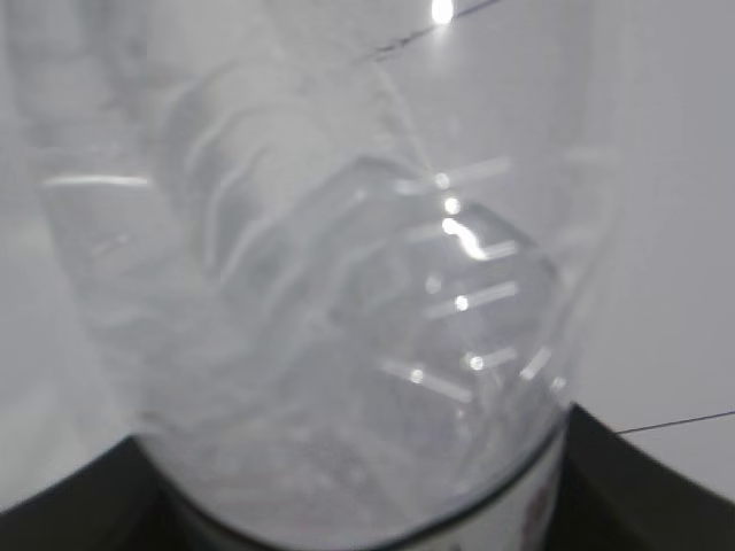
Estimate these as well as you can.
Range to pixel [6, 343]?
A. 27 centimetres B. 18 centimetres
A
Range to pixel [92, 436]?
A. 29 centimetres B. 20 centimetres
A
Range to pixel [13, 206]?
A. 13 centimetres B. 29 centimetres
B
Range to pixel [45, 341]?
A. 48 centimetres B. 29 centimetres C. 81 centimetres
B
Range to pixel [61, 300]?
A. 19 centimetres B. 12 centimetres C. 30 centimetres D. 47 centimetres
C
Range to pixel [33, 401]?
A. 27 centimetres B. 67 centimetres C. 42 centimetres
A
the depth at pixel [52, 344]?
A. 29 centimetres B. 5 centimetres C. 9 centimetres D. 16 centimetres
A
